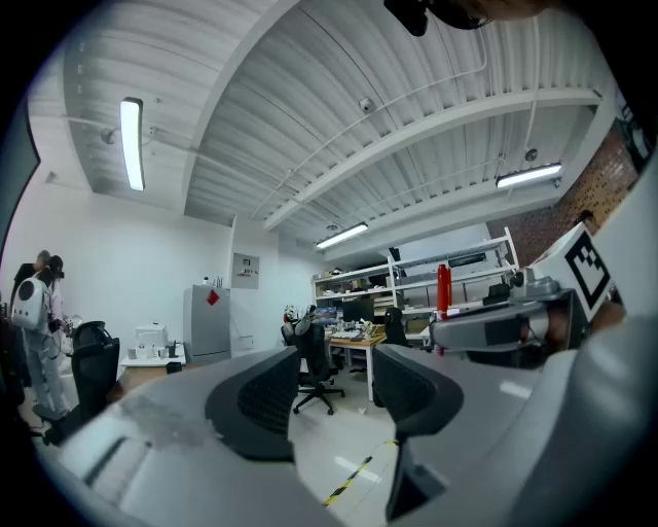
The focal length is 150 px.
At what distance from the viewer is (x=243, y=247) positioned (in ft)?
7.773

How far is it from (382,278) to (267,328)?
2.491 m

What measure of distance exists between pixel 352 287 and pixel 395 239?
4.430 ft

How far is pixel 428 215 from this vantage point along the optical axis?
2603 mm

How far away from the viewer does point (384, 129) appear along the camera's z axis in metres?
1.226

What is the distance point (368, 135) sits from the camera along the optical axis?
1.305 metres

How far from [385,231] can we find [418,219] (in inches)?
29.10

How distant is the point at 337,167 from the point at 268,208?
1366mm

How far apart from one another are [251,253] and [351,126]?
2.310 meters

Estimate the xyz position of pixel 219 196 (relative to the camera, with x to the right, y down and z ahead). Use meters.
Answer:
(-1.701, -1.068, 1.932)

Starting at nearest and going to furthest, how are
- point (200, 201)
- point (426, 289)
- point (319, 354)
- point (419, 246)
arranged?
point (319, 354) → point (200, 201) → point (426, 289) → point (419, 246)

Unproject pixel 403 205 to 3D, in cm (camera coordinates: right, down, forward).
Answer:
(128.0, -109.8, 253.3)

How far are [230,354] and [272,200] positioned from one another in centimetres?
227.2

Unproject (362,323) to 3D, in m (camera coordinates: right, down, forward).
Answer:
(0.502, 0.946, 2.455)

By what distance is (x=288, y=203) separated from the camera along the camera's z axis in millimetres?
2279

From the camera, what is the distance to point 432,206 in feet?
7.427

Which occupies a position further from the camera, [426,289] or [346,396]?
[426,289]

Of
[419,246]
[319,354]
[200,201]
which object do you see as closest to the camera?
[319,354]

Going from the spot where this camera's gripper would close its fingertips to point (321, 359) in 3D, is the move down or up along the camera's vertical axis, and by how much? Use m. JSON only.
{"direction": "down", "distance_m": 0.929}

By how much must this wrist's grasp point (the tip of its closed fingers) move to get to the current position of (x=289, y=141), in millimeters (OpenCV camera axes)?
(-447, -1345, 1209)

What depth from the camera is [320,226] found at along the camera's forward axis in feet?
10.476

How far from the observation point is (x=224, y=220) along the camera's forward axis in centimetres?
241.9

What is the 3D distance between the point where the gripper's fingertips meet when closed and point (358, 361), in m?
3.436

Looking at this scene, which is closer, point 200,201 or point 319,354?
point 319,354

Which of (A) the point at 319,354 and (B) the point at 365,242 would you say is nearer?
(A) the point at 319,354

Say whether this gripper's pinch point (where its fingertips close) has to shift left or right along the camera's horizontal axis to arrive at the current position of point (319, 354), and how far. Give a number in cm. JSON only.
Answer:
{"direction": "left", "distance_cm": 14.1}

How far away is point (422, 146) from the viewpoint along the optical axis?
4.507ft
